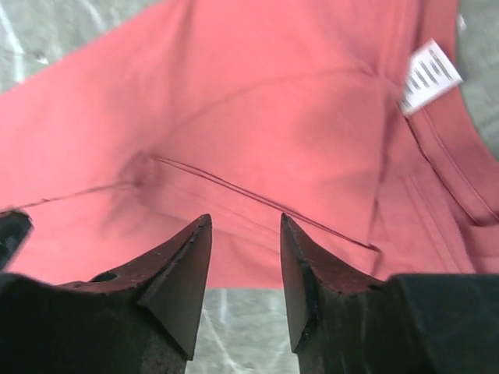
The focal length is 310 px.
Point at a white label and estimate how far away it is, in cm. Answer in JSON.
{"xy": [433, 74], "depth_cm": 16.4}
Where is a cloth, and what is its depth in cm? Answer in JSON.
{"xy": [243, 112], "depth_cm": 21.7}
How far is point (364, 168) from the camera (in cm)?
18.2
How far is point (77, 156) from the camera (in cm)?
32.9
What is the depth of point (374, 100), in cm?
16.5
